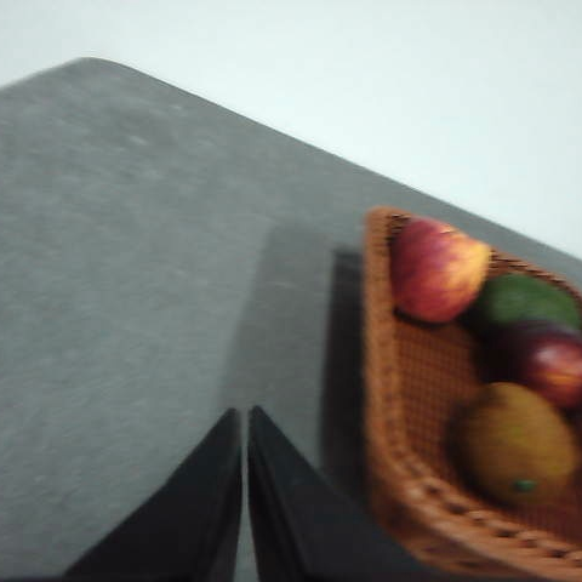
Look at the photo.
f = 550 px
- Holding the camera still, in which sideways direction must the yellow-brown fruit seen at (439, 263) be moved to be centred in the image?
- left
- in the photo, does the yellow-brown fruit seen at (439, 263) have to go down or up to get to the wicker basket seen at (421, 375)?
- down
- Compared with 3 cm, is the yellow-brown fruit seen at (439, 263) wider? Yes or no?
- yes
